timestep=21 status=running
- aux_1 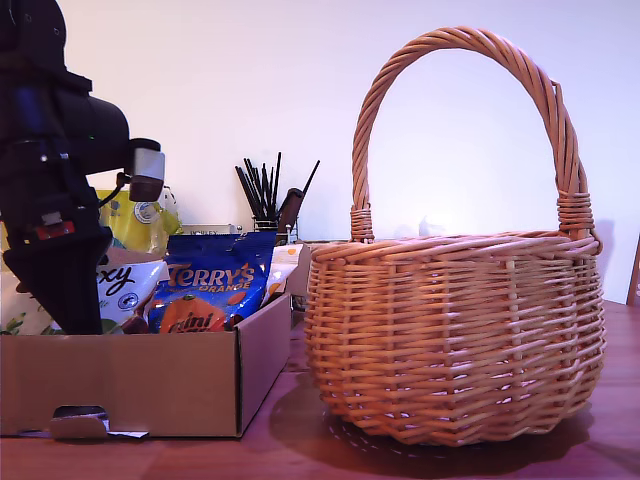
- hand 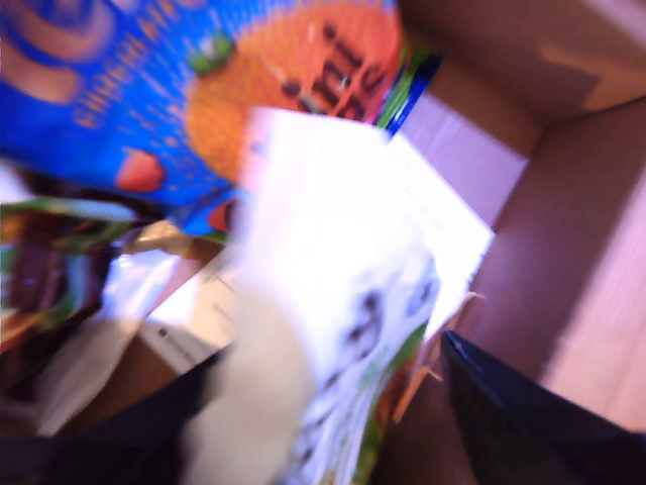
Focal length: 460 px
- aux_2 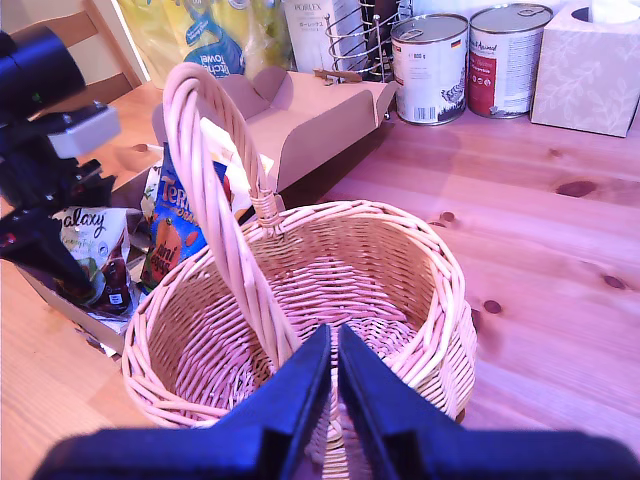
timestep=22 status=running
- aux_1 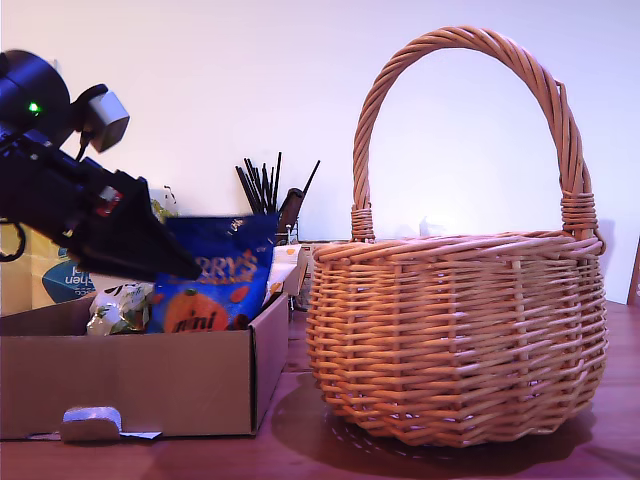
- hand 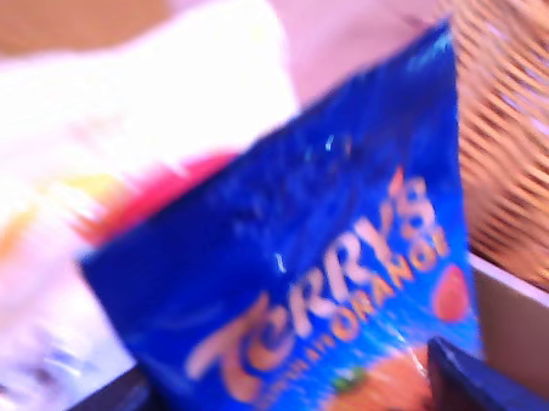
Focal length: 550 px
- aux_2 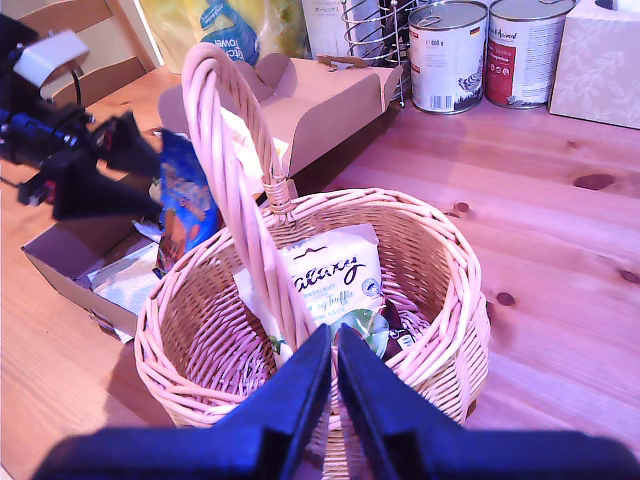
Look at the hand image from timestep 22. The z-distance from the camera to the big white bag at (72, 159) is 15.0 centimeters.
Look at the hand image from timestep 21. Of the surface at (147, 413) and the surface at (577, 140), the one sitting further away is the surface at (577, 140).
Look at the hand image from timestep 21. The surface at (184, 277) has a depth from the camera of 16.3 centimeters.
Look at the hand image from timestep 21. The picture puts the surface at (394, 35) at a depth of 11.5 centimeters.
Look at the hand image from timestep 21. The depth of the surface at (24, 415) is 15.7 centimeters.
